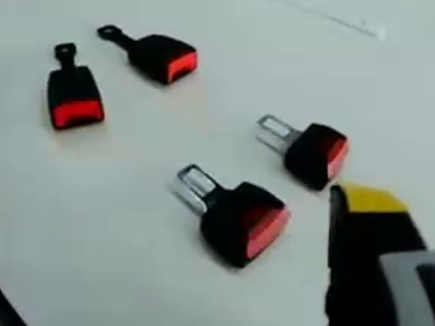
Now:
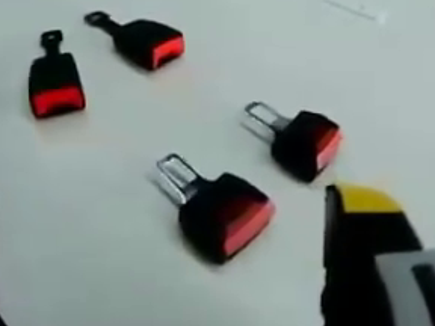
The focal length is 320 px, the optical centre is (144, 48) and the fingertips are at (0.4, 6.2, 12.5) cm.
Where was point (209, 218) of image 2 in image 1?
[231, 225]
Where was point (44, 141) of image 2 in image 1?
[63, 152]
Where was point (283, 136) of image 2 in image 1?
[294, 148]
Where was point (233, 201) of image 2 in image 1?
[252, 208]
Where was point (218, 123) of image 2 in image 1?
[231, 135]
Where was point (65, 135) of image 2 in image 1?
[84, 146]
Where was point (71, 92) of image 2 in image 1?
[91, 105]
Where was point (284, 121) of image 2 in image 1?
[296, 133]
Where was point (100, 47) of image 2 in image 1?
[114, 61]
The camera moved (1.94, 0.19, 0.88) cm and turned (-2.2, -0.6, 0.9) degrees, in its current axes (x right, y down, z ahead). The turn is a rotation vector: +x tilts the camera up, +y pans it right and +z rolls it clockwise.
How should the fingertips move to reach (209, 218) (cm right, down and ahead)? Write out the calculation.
Match in image 1: (231, 225)
Lens distortion: too large to triangulate
Estimated depth: about 17.2 cm
Right of the camera: about 3.9 cm
Down from the camera: about 10.4 cm
Offset = (right, down, depth) - fingertips = (3.9, 10.4, 17.2) - (0.4, 6.2, 12.5) = (3.5, 4.2, 4.7) cm
Would closing now pinch that exact spot? no
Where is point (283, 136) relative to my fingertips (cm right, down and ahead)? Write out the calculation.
Match in image 1: (294, 148)
Lens distortion: too large to triangulate
Estimated depth: about 22.5 cm
Right of the camera: about 10.7 cm
Down from the camera: about 6.9 cm
Offset = (right, down, depth) - fingertips = (10.7, 6.9, 22.5) - (0.4, 6.2, 12.5) = (10.3, 0.7, 10.0) cm
Would closing now pinch that exact spot? no
